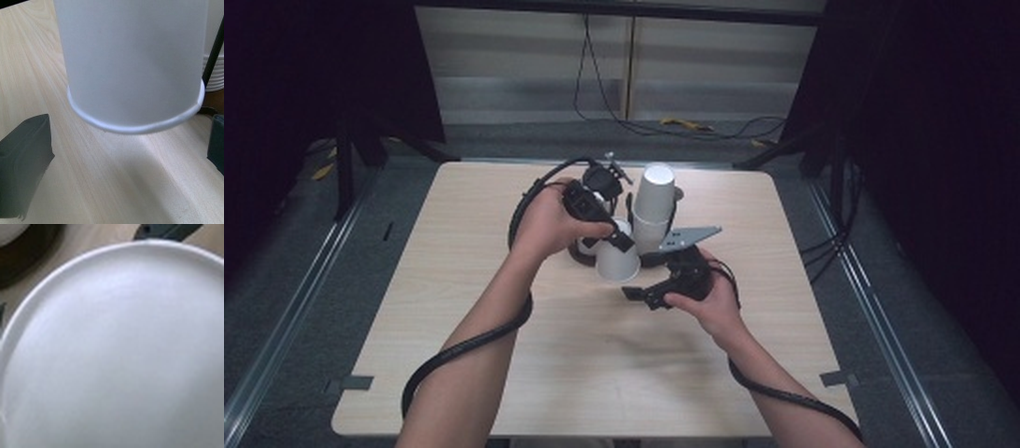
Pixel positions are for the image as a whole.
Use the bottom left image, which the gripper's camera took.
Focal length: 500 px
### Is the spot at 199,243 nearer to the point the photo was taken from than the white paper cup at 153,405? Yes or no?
no

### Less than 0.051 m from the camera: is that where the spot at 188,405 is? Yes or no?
no

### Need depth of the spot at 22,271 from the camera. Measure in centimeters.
25.5 cm.

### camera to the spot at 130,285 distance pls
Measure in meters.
0.086 m from the camera.

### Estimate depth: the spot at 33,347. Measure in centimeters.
8.6 cm or so.

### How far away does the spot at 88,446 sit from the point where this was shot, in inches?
About 3.3 in.

